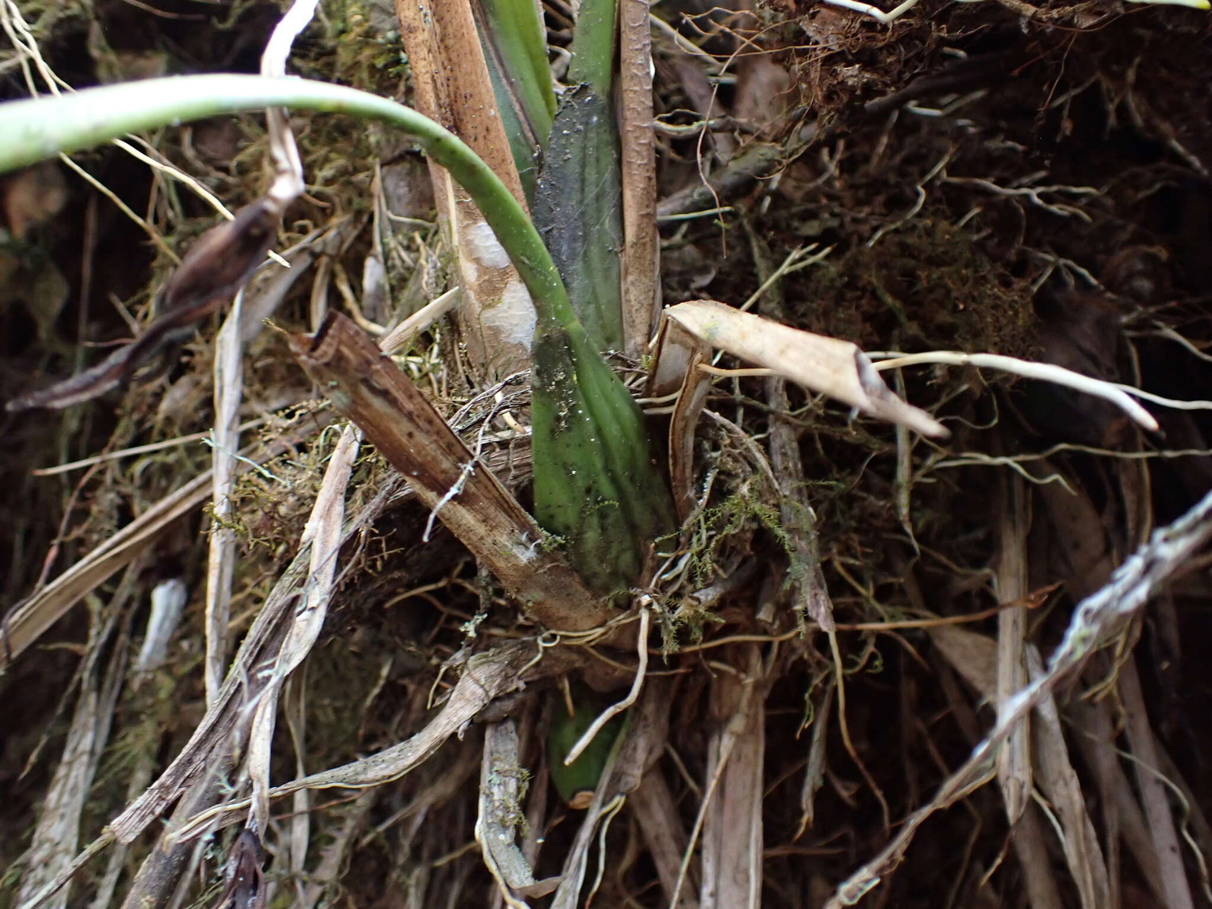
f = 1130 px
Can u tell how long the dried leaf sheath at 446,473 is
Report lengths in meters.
0.070 m.
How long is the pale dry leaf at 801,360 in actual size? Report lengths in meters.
Around 0.043 m, longest side.
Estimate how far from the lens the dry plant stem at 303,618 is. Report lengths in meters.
I'd estimate 0.211 m.
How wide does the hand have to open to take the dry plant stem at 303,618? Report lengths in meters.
The dry plant stem at 303,618: about 0.005 m.
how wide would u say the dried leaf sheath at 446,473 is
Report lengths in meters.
0.012 m
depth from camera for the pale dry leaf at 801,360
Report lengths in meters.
Depth: 0.161 m.
